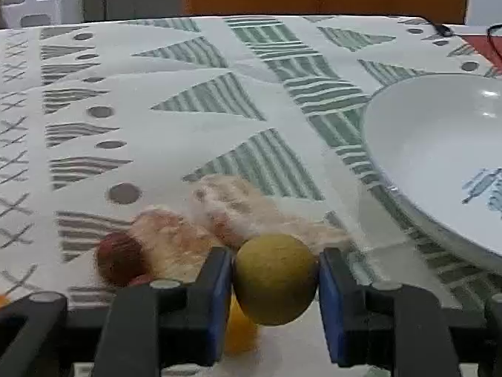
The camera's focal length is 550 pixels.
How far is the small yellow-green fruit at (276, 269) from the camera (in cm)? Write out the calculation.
True size: about 2.5 cm
Opposite edges: (276, 233), (276, 326)
Size in the image = 326 - 233 = 93 px
Distance from the camera = focal length * true size / size in the image = 550 * 2.5 / 93 = 14.8 cm
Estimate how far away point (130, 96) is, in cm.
39.3
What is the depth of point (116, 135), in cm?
34.8
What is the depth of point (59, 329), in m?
0.09
